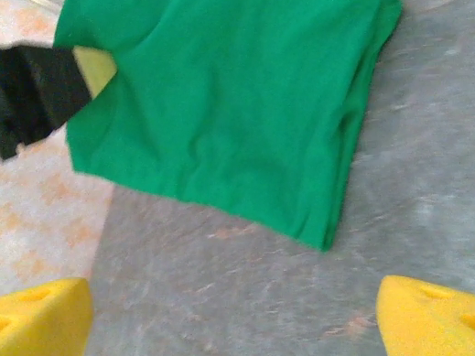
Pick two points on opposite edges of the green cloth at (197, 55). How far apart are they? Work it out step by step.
True size ~ 22.7 cm
Edges: (60, 15), (365, 105)
Apparent size = sqrt((365 - 60)**2 + (105 - 15)**2) = 318 px
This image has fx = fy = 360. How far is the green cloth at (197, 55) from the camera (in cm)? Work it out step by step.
Depth = focal length * true size / apparent size = 360 * 22.7 / 318 = 25.7 cm
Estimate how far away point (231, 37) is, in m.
0.258
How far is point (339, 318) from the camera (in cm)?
22.5
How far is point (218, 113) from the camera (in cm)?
27.6
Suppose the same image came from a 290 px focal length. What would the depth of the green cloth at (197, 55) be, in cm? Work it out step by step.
Depth = focal length * true size / apparent size = 290 * 22.7 / 318 = 20.7 cm
